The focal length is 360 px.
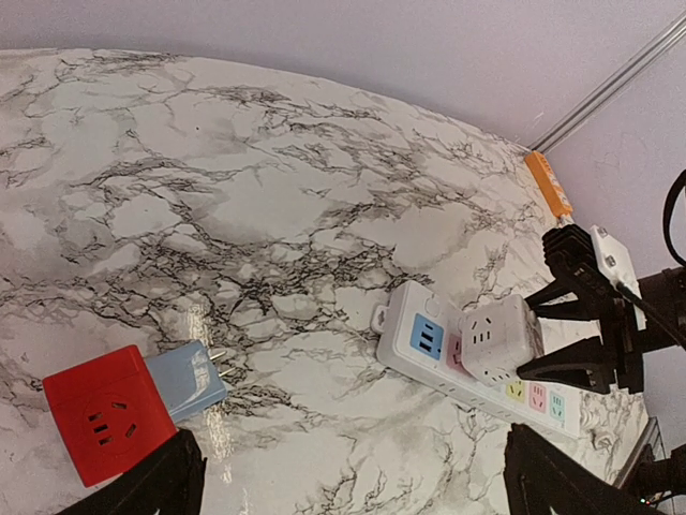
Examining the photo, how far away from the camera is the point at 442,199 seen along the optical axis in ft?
1.540

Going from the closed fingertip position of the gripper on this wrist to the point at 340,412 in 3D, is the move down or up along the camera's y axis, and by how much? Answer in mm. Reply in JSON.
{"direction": "down", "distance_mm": 62}

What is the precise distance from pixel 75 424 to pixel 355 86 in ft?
1.801

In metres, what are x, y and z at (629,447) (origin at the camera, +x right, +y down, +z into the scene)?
(0.513, 0.335, 0.467)

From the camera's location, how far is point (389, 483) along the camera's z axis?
255 millimetres

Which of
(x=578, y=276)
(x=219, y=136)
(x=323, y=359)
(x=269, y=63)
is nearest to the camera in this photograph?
(x=578, y=276)

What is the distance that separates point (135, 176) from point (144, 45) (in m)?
0.221

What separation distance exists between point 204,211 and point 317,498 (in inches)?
9.60

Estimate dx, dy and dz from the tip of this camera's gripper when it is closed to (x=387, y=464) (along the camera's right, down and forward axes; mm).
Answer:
(30, 108, 170)

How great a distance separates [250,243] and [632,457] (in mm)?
730

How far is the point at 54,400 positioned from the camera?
129 mm

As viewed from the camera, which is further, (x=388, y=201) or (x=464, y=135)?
(x=464, y=135)

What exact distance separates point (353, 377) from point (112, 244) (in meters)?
0.218

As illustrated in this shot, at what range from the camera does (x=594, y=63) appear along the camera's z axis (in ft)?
1.876

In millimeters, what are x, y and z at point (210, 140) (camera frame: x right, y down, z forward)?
(-137, -122, 325)

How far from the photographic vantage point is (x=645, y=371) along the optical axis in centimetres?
60.1

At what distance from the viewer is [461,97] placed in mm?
606

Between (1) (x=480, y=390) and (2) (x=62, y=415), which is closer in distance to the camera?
(2) (x=62, y=415)

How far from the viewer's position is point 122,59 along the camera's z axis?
1.028ft

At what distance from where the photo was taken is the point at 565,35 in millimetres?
497

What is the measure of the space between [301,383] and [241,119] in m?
0.276

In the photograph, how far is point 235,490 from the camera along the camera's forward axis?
201 millimetres

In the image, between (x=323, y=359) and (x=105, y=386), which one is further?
(x=323, y=359)

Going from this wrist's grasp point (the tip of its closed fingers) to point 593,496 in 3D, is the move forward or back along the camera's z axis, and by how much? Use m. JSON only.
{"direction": "back", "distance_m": 0.041}

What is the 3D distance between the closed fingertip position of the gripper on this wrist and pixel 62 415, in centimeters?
14.8

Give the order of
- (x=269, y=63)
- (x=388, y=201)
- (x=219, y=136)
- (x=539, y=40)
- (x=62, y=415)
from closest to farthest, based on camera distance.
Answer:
(x=62, y=415) < (x=219, y=136) < (x=388, y=201) < (x=269, y=63) < (x=539, y=40)

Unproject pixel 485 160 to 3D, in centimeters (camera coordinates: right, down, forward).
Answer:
(24.4, -18.8, 60.6)
